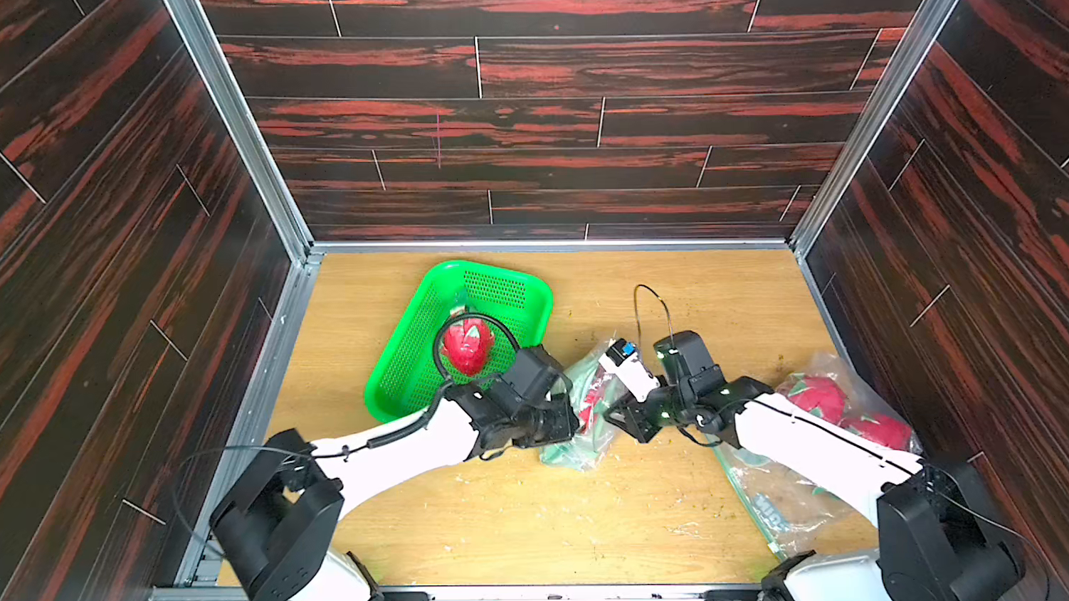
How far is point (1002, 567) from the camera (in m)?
0.439
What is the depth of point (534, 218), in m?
1.214
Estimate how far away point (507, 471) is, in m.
0.896
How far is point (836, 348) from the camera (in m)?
1.118
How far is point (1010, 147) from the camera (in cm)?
71.6
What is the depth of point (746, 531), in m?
0.835
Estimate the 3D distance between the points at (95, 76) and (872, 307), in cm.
131.1
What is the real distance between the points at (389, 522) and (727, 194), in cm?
94.5
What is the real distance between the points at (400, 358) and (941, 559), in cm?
78.9
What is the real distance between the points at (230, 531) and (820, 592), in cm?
62.9
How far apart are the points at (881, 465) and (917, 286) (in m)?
0.565
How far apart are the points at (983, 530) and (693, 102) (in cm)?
77.3
